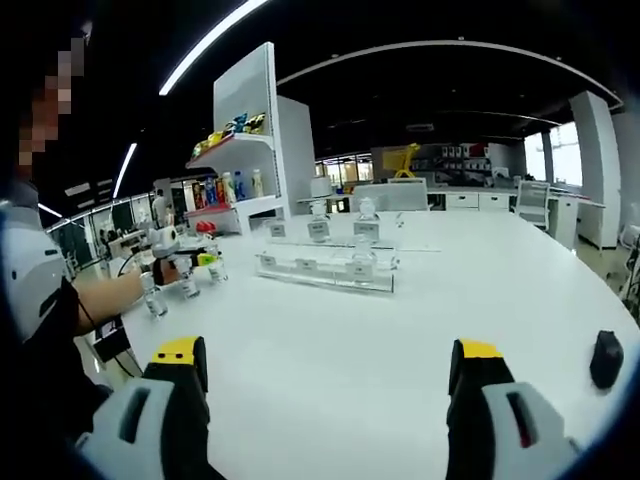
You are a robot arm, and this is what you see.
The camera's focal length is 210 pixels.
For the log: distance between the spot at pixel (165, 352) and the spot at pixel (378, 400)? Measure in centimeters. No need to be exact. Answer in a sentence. That's roughly 19 centimetres.
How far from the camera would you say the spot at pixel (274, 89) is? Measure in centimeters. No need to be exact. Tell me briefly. Around 112 centimetres.
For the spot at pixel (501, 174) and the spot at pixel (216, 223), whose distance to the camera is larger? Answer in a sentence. The spot at pixel (501, 174) is further away.
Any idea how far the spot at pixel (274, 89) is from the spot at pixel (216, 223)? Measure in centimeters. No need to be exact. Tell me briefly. About 96 centimetres apart.
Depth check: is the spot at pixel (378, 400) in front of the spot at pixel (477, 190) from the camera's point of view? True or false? True.
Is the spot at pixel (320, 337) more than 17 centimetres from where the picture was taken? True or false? True.
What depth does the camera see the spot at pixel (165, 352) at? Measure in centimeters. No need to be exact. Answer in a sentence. It's 7 centimetres away.
